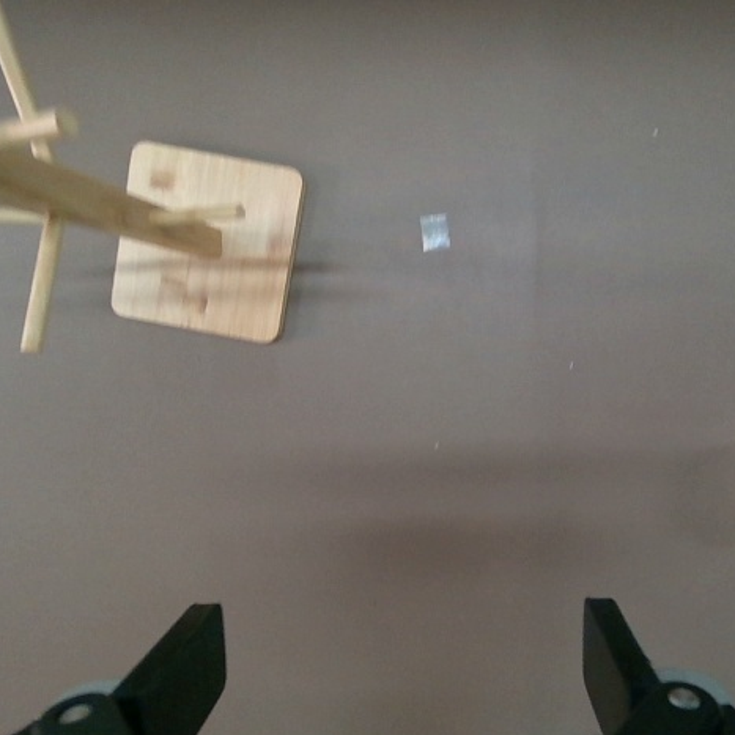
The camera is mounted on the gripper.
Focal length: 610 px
(1) Is the small pale scrap within a radius of 60 cm around the gripper fingertips? Return JSON.
Solution: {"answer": true}
